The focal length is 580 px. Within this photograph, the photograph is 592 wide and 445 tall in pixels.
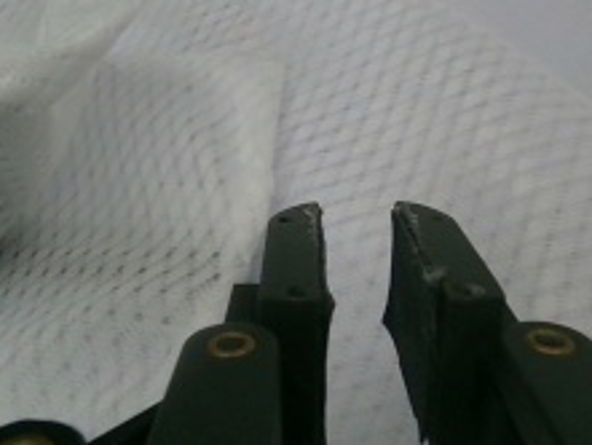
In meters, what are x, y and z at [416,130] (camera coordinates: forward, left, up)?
(0.162, -0.034, 0.026)

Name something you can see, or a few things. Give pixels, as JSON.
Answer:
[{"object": "mesh", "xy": [28, 183]}]

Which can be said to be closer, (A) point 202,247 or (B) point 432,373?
(B) point 432,373

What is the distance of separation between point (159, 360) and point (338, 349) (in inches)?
1.68

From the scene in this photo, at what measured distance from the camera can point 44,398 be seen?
0.136 m

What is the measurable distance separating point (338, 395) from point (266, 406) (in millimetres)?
82

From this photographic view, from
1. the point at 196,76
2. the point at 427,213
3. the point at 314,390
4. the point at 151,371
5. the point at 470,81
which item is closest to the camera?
the point at 314,390

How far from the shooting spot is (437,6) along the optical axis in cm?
17.8

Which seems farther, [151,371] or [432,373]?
[151,371]

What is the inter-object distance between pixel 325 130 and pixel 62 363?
0.306 ft

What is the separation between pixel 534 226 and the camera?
14.2 centimetres

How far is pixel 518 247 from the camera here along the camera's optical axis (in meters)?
0.141

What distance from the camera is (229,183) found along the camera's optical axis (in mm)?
159

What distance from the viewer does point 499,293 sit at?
7.5cm

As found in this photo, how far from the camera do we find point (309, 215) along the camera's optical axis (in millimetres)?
98

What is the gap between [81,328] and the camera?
149 millimetres

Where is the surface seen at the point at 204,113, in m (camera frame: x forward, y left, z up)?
(0.177, 0.027, 0.032)
